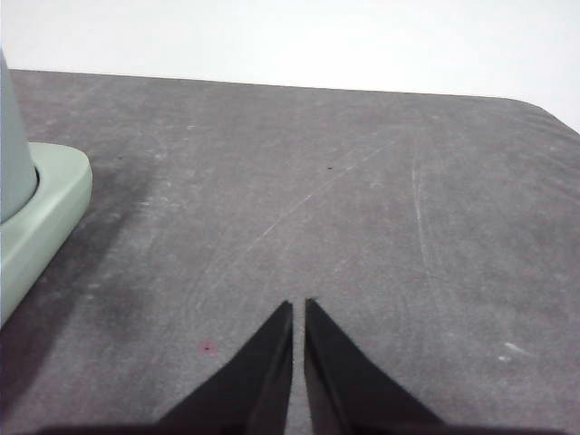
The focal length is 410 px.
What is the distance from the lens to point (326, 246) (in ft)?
1.097

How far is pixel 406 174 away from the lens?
448 mm

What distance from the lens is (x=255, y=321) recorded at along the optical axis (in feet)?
0.873

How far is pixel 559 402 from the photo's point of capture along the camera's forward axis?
0.231 m

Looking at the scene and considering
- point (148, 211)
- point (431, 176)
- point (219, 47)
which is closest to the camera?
point (148, 211)

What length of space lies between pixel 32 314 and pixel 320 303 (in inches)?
7.26

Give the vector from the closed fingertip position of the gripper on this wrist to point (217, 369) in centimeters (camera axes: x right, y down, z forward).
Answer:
(-4.7, 5.8, 11.2)

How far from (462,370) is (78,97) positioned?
578mm

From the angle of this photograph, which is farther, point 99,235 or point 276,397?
point 99,235

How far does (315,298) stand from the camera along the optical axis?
28.6 centimetres

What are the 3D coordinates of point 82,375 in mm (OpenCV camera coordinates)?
(-118, 88, 226)

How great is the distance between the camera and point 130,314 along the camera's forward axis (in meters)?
0.263

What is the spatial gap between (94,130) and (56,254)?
0.234 metres

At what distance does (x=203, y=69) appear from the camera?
2.206ft

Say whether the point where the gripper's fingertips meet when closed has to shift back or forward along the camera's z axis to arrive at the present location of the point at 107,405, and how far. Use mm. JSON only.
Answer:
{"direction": "forward", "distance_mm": 90}

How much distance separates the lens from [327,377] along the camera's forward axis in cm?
8.0

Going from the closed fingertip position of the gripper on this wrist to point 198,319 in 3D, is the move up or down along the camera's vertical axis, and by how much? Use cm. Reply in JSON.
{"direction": "down", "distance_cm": 3.7}

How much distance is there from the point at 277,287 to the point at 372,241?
0.321 feet

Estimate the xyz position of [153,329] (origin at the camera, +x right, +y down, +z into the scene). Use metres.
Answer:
(-0.089, 0.070, 0.255)

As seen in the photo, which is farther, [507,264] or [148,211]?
[148,211]

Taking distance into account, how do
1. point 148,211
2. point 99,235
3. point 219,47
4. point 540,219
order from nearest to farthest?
point 99,235 → point 148,211 → point 540,219 → point 219,47

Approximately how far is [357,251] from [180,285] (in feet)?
0.458

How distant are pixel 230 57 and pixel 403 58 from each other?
0.280 meters

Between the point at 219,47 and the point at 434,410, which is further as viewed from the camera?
the point at 219,47

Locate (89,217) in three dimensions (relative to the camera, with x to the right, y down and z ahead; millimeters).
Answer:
(-174, 1, 345)

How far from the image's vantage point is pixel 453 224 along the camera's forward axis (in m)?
0.373

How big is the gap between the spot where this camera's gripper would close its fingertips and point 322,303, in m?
0.163
